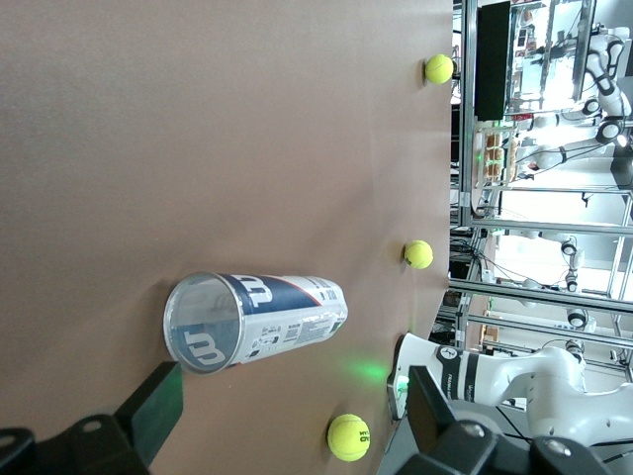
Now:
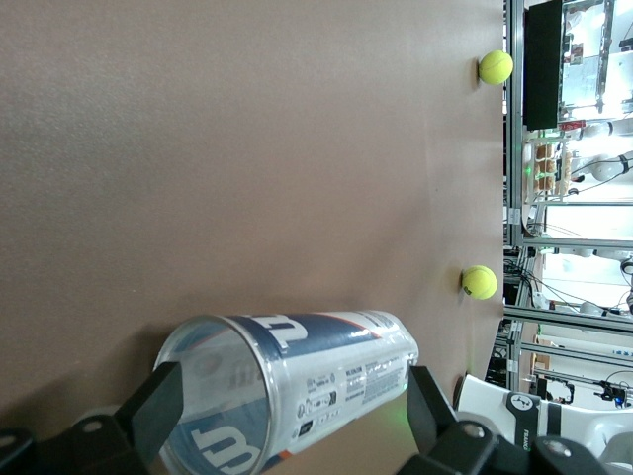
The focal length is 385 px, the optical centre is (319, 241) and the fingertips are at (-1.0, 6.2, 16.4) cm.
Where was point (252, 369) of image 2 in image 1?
[228, 305]
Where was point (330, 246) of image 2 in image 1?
[287, 221]
